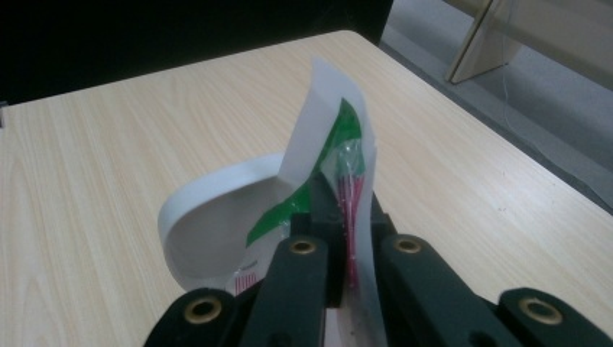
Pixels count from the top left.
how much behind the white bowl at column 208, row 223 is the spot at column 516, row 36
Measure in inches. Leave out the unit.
50.3
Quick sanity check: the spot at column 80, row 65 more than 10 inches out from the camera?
yes
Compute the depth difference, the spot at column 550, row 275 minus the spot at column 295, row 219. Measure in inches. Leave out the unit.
8.5
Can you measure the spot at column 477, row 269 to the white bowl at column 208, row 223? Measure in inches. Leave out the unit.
11.0
